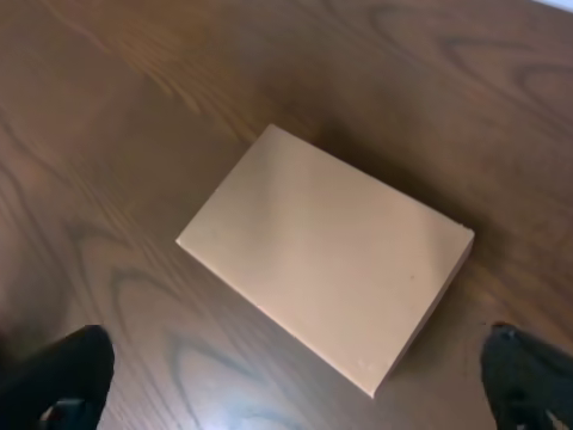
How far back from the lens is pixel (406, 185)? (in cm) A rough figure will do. 40
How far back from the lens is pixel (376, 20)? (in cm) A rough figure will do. 49
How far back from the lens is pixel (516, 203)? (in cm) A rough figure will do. 37
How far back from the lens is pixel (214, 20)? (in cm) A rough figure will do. 57
